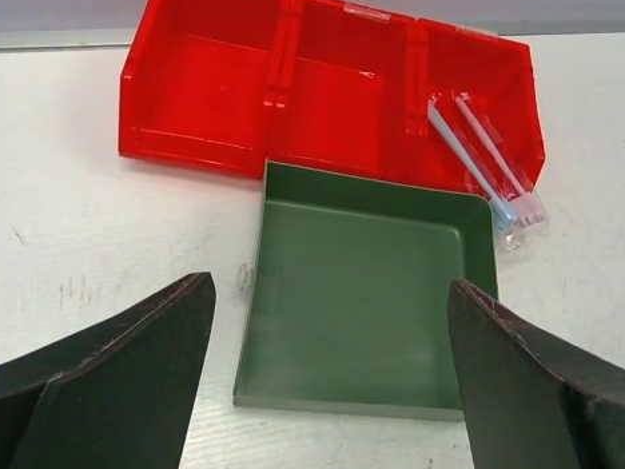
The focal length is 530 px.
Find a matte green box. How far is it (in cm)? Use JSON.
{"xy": [375, 250], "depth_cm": 47.6}
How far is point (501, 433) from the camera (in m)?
0.096
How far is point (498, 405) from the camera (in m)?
0.098
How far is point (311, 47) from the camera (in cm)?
53.2
